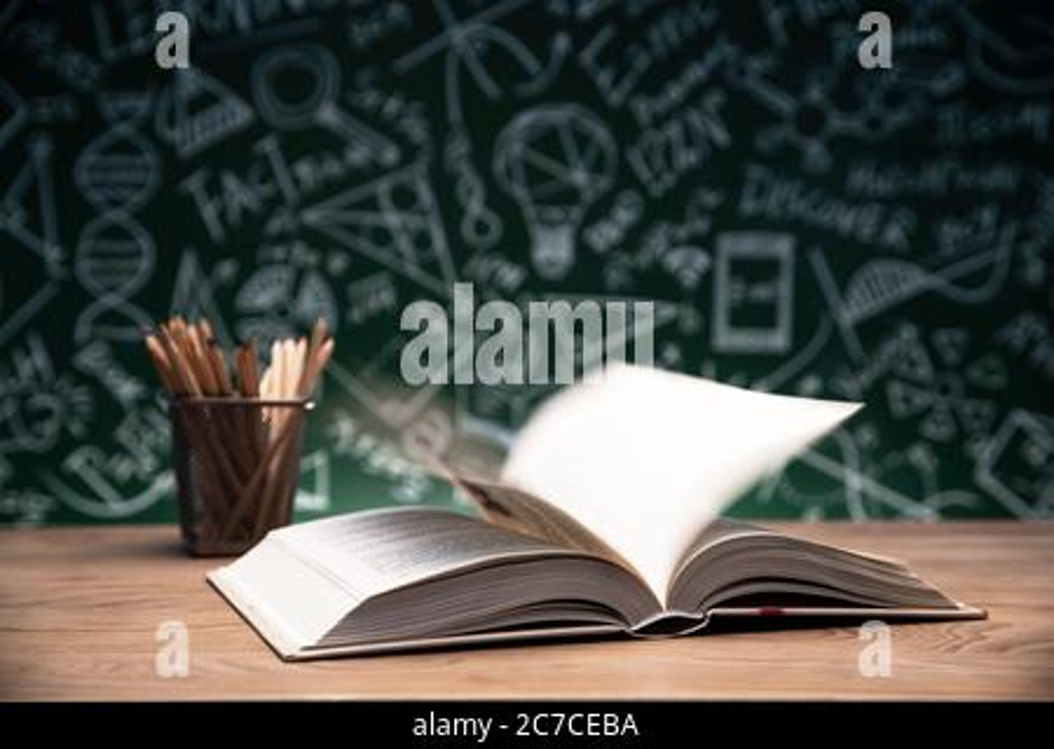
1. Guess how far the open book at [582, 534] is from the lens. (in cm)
84.5 cm.
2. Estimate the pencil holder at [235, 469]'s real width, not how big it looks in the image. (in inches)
3.6 in.
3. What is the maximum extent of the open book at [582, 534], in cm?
34.4 cm.
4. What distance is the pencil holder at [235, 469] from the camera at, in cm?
108.7 cm.
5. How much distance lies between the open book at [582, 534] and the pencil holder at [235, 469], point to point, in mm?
308 mm.
